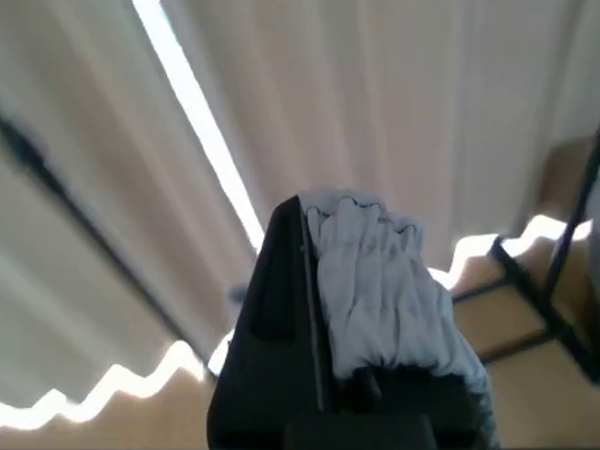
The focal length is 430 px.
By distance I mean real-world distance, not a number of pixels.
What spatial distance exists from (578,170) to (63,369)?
1.297 metres

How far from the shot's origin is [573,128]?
900 millimetres

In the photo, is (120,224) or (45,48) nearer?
(45,48)

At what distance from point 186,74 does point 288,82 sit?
0.512 feet

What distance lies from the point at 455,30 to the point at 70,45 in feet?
1.800

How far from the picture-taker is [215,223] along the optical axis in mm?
809

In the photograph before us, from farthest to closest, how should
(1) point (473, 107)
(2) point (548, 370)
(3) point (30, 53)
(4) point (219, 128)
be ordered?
1. (2) point (548, 370)
2. (1) point (473, 107)
3. (4) point (219, 128)
4. (3) point (30, 53)

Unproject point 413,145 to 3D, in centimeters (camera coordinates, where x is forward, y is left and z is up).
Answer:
(80.8, -20.8, 14.7)

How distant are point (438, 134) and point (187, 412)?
0.865 meters

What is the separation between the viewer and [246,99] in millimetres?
656

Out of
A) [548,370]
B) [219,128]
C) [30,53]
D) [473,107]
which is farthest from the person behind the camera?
[548,370]

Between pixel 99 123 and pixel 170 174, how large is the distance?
0.141 meters

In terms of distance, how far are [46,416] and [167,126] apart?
95.0 cm

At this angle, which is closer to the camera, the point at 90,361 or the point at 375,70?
the point at 375,70

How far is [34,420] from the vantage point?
112.7cm

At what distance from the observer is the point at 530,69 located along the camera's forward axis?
75.9cm

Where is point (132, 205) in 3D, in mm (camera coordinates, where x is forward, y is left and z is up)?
(745, 293, 34)

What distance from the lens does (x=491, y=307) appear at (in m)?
1.059

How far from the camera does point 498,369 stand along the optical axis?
967mm

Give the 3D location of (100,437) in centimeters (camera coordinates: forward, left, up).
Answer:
(106.3, 50.4, -53.7)

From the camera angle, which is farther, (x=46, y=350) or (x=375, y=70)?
(x=46, y=350)

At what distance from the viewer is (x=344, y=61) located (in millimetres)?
648

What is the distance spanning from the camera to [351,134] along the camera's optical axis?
0.745m
